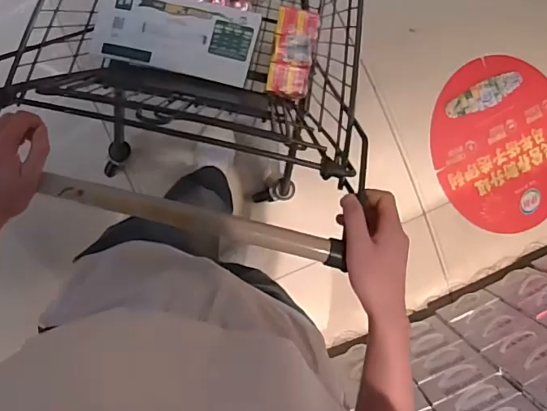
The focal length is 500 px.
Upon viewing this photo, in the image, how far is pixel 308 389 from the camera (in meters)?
0.352

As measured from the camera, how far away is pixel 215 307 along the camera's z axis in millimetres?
499

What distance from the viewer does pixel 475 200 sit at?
1490 mm

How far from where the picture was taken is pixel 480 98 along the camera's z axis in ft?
4.797

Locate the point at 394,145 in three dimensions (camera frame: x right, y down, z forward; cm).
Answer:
(36.7, -18.1, 148.4)

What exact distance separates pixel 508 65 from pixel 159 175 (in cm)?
115.2

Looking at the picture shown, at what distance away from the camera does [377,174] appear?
1.514m

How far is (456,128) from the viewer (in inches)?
57.72

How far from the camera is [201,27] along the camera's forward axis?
79.6 centimetres

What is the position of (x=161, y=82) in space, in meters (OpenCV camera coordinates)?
(-0.174, -0.197, 0.773)

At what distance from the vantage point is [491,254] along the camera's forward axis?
4.966ft

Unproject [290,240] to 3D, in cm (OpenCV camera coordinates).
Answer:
(1.9, 3.8, 55.7)

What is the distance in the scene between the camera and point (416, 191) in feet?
4.909

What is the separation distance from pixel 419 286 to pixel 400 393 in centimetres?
113.1
